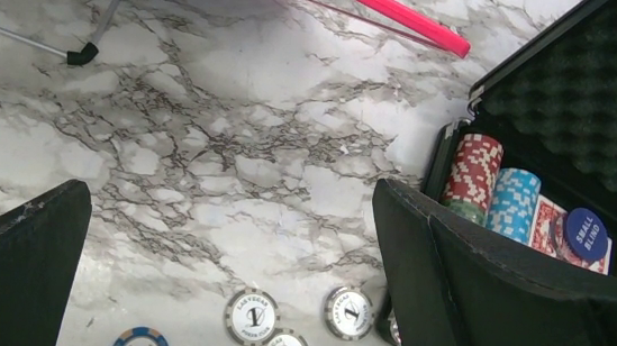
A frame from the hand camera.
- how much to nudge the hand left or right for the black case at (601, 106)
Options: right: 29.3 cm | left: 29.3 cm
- right: 29.3 cm
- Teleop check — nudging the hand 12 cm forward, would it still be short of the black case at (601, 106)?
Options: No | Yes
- Yes
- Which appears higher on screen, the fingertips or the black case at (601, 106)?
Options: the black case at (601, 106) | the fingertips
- the black case at (601, 106)
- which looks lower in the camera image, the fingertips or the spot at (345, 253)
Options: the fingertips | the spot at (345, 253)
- the spot at (345, 253)
